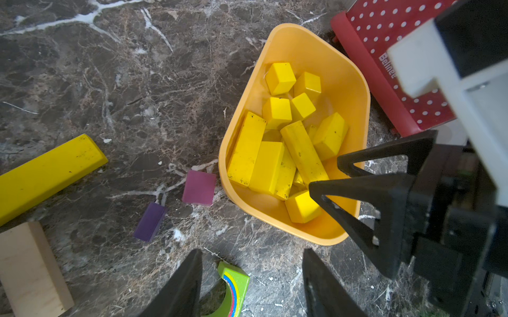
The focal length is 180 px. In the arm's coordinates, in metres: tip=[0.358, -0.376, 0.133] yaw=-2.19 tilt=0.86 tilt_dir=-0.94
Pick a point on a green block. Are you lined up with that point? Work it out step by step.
Green block: at (237, 280)
Going straight down, the gripper lands at: (216, 240)
Offset right in the image ≈ 0.017 m
Offset up in the image ≈ -0.032 m
Image right, in the arm's axes = (cos(yaw), sin(yaw)) = (cos(-2.19), sin(-2.19)) = (-0.580, -0.814)
Image up, in the arm's axes = (-sin(yaw), cos(yaw)) = (0.814, -0.580)
Move = offset right · image right + offset up · image up = 0.017 · (-0.580, -0.814) + (-0.032) · (0.814, -0.580) = (-0.036, 0.005) m
New position = tip + move = (0.358, -0.376) + (-0.036, 0.005) = (0.322, -0.371) m
Distance to move = √((-0.036)² + 0.005²) = 0.036 m
Lined up (within 0.02 m)? 0.036 ≥ 0.02, so no
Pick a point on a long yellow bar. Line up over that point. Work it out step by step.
Long yellow bar: at (55, 172)
Going straight down, the gripper lands at: (216, 240)
Offset right in the image ≈ -0.149 m
Offset up in the image ≈ 0.057 m
Image right, in the arm's axes = (cos(yaw), sin(yaw)) = (cos(-2.19), sin(-2.19)) = (-0.580, -0.814)
Image up, in the arm's axes = (-sin(yaw), cos(yaw)) = (0.814, -0.580)
Move = offset right · image right + offset up · image up = -0.149 · (-0.580, -0.814) + 0.057 · (0.814, -0.580) = (0.133, 0.088) m
New position = tip + move = (0.358, -0.376) + (0.133, 0.088) = (0.491, -0.288) m
Distance to move = √(0.133² + 0.088²) = 0.159 m
Lined up before moving (within 0.02 m)? 0.159 ≥ 0.02, so no
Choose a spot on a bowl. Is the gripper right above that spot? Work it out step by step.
Bowl: at (293, 45)
Going straight down, the gripper lands at: (216, 240)
Offset right in the image ≈ 0.087 m
Offset up in the image ≈ 0.243 m
Image right, in the arm's axes = (cos(yaw), sin(yaw)) = (cos(-2.19), sin(-2.19)) = (-0.580, -0.814)
Image up, in the arm's axes = (-sin(yaw), cos(yaw)) = (0.814, -0.580)
Move = offset right · image right + offset up · image up = 0.087 · (-0.580, -0.814) + 0.243 · (0.814, -0.580) = (0.147, -0.212) m
New position = tip + move = (0.358, -0.376) + (0.147, -0.212) = (0.505, -0.588) m
Distance to move = √(0.147² + (-0.212)²) = 0.258 m
Lined up (within 0.02 m)? 0.258 ≥ 0.02, so no
